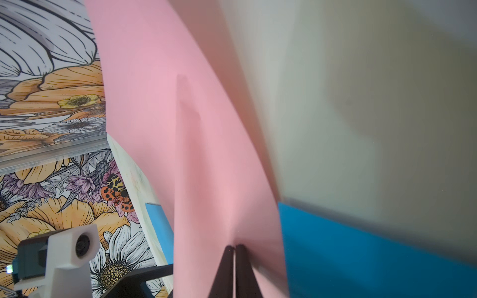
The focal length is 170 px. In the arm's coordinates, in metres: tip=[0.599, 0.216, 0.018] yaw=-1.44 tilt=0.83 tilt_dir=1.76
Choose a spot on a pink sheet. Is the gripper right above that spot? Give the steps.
Pink sheet: at (192, 120)
Spot straight below the gripper: (242, 244)
Gap right in the image ~ -0.032 m
Gap up in the image ~ 0.064 m
Image right, in the arm's axes = (cos(yaw), sin(yaw)) = (cos(-1.44), sin(-1.44)) = (0.130, -0.991)
Image up, in the arm's axes = (-sin(yaw), cos(yaw)) = (0.991, 0.130)
Move = gap right * image right + gap up * image up = -0.032 * (0.130, -0.991) + 0.064 * (0.991, 0.130) = (0.059, 0.040) m
New position = tip + move = (0.599, 0.216) + (0.059, 0.040) = (0.658, 0.256) m
Length of the move = sqrt(0.059**2 + 0.040**2) = 0.071 m
Lined up (within 0.02 m)? 0.071 >= 0.02, so no
